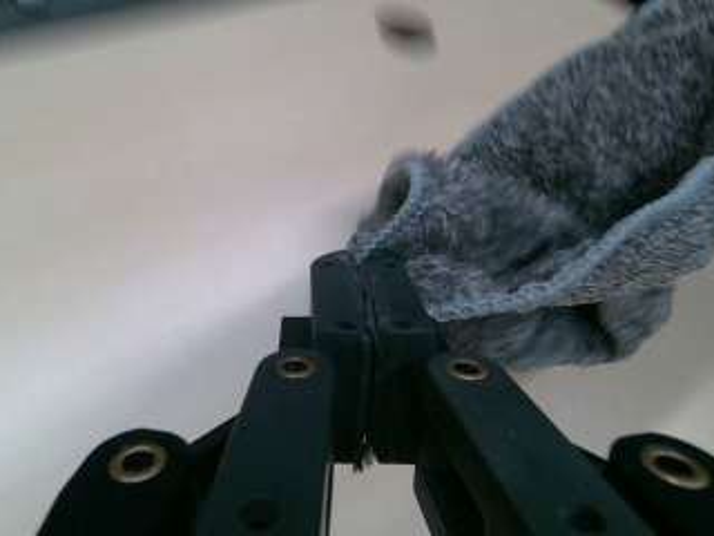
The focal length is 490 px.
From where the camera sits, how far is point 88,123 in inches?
10.45

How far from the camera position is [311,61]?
1.132ft

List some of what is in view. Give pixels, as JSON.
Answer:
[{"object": "cloth", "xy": [552, 211]}]

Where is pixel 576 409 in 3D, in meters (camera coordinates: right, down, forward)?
(0.105, 0.068, 0.242)

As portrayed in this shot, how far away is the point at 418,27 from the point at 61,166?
0.296m

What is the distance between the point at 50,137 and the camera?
0.254 m

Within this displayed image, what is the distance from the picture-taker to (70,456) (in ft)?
0.576

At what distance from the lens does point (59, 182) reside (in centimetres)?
24.0

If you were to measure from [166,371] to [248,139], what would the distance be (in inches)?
5.92

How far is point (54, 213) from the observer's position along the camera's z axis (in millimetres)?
229

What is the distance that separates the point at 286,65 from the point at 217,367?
22.5 centimetres

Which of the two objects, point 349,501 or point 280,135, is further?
point 280,135

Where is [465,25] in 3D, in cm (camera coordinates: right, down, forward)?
(9.1, -20.6, 41.9)

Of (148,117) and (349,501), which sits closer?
(349,501)

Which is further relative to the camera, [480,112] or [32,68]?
[480,112]

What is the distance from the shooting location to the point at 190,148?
27.3 centimetres

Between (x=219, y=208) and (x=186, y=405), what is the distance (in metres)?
0.107

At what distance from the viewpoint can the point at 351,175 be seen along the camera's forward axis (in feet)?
0.956
